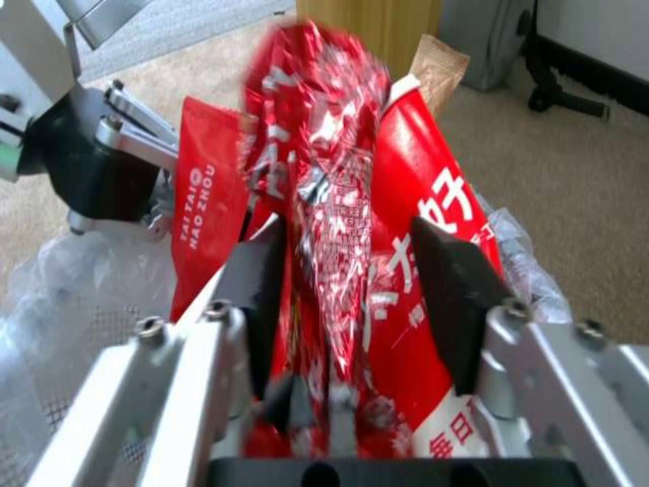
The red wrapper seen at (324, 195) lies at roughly 0.103 meters from the camera.
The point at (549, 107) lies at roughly 0.777 meters from the camera.
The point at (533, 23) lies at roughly 0.788 meters from the camera.
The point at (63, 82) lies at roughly 0.130 meters from the camera.
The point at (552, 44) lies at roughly 0.839 meters from the camera.
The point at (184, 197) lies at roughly 0.142 meters from the camera.
